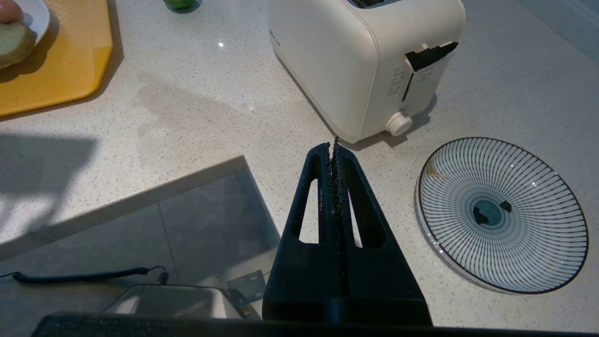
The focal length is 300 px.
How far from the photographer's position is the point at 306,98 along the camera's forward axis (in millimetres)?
442

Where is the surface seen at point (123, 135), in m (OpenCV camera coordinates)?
(-0.234, -0.044, 0.397)

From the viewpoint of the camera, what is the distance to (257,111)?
0.426 meters

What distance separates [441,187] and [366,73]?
0.185 meters

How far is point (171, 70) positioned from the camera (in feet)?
1.492

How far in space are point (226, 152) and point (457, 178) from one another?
0.300 metres

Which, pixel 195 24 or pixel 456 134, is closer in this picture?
pixel 456 134

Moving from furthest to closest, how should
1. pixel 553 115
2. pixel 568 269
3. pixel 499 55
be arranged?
pixel 499 55 > pixel 553 115 > pixel 568 269

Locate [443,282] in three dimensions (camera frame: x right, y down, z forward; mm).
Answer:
(158, 125, 328)

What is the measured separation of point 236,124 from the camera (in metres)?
0.413

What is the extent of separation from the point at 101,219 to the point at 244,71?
11.01 inches

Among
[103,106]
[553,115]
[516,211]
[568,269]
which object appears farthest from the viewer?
[553,115]

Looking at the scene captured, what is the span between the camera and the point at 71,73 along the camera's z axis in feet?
1.452

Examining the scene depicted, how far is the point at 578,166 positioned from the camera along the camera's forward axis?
410 millimetres

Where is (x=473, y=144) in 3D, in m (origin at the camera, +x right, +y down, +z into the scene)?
(0.222, -0.032, 0.384)

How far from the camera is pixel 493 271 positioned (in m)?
0.327

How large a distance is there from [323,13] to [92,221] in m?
0.352

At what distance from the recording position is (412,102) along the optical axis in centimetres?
35.6

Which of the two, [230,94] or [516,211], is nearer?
[516,211]

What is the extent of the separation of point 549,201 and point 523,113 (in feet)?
0.514

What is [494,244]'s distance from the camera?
349 mm

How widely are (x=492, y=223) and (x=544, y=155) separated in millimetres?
148

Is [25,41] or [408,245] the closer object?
[408,245]
